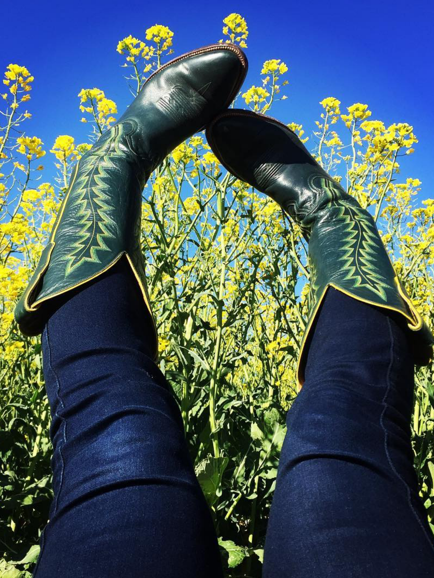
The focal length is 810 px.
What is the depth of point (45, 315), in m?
0.77
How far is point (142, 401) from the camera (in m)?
0.66
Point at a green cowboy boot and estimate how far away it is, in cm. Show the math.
Pixel: (126, 176)
Edges: (21, 331), (220, 44)
Size in pixels = √((220 - 21)² + (331 - 44)²) = 349 px
Real size ≈ 40.5 cm
Depth = focal length × real size / size in pixels = 810 × 40.5 / 349 = 94.0 cm
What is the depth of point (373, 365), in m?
0.74
